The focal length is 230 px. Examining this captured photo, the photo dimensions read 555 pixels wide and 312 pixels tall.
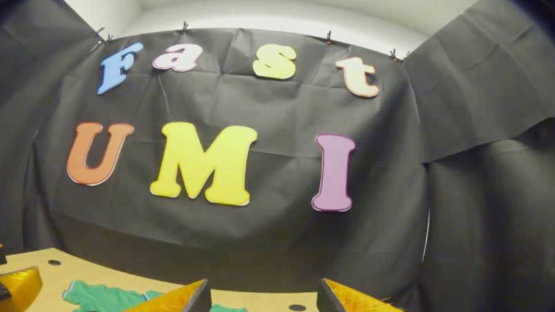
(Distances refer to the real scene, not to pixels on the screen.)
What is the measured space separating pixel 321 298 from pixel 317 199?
2.038 ft

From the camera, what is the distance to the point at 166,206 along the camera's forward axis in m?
0.650

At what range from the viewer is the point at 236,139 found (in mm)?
777

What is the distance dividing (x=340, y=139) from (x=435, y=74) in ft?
2.234

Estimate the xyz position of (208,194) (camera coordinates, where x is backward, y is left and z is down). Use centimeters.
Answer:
(-69.5, 22.6, 14.0)

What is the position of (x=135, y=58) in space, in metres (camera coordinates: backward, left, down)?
(-0.847, 0.693, -0.592)

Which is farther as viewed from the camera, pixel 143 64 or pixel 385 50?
pixel 385 50

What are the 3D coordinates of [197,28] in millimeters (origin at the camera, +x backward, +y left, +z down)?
(-979, 422, -821)

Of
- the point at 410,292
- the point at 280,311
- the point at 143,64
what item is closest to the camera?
the point at 280,311

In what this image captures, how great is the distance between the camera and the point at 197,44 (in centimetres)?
92.9

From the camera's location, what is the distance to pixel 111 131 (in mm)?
696

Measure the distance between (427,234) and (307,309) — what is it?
564mm

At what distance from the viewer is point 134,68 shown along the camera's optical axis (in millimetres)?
821

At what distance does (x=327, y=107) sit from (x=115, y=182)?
2.906 feet

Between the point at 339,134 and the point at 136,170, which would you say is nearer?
the point at 136,170

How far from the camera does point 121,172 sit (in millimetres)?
651

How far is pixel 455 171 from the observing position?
62.7 cm

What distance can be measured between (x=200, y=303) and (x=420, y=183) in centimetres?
92.3

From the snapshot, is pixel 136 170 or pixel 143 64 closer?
pixel 136 170

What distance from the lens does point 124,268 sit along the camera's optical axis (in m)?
0.546

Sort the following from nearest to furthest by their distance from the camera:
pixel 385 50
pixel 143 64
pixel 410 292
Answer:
pixel 410 292 → pixel 143 64 → pixel 385 50

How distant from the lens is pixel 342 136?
2.713 ft

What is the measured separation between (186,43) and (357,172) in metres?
1.050
